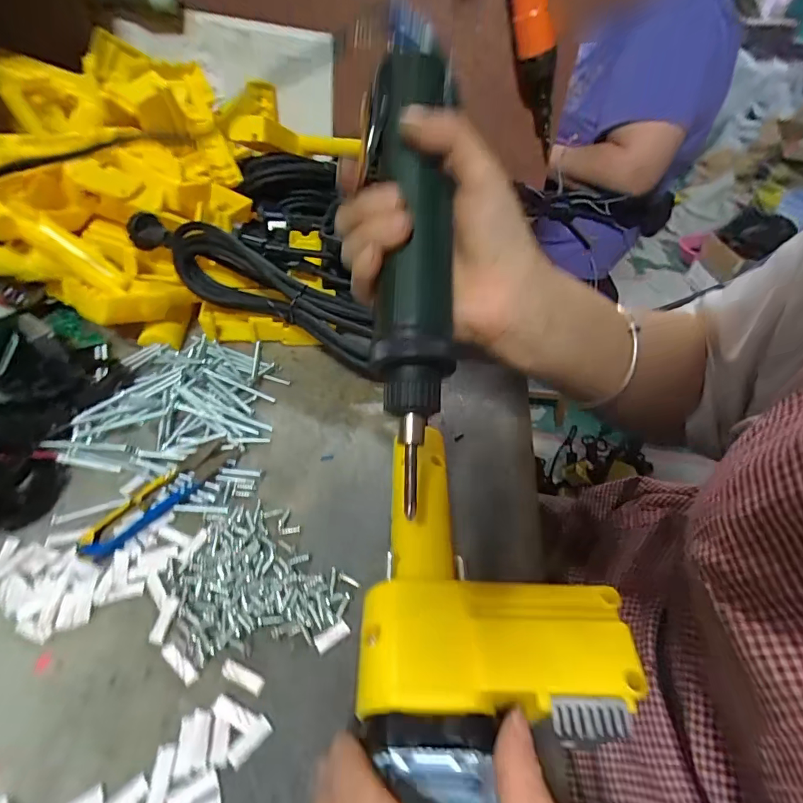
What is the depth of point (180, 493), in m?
0.275
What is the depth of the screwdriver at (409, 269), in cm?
22.5
